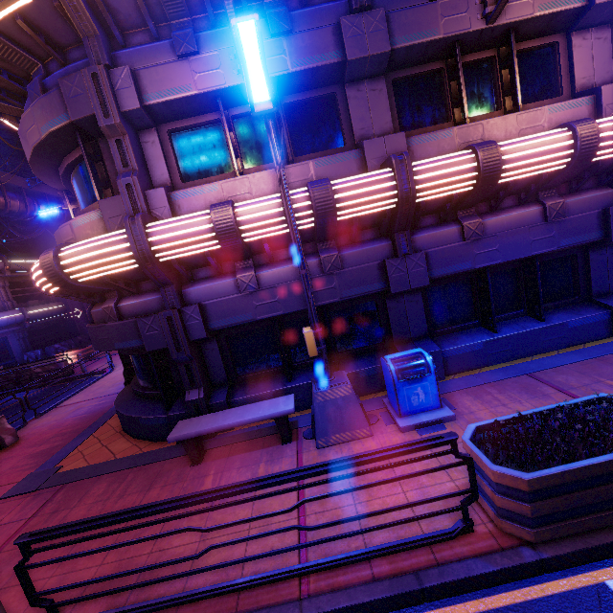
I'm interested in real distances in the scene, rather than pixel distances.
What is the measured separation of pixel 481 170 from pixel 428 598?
249 inches

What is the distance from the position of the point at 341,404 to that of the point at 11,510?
263 inches

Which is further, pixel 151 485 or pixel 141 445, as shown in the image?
pixel 141 445

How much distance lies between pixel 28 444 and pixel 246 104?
11.0 m

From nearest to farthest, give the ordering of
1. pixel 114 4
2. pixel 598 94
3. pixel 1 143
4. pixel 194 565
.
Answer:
pixel 194 565 → pixel 114 4 → pixel 598 94 → pixel 1 143

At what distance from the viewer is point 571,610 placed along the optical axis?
2797mm

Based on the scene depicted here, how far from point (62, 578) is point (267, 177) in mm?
7181

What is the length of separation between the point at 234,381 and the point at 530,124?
869cm

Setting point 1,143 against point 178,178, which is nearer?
point 178,178

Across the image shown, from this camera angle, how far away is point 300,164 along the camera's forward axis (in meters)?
6.36

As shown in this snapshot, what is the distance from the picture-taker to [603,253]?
735cm

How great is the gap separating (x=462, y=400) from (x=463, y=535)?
3016mm

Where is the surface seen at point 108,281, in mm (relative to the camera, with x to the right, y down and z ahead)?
(-3965, -509, 6145)

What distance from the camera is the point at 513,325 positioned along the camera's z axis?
739cm

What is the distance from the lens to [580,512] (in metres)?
3.15

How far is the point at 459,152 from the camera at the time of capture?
5.73 metres

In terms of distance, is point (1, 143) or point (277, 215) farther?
point (1, 143)

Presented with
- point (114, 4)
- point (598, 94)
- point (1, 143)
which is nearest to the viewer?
point (114, 4)

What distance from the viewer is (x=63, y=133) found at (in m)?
6.31

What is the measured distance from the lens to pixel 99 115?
5.79 metres

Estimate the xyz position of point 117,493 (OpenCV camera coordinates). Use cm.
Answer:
(-352, 348, 570)

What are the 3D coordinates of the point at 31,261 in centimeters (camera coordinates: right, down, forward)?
(-2614, -432, 2909)

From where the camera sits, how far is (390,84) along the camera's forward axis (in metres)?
6.69
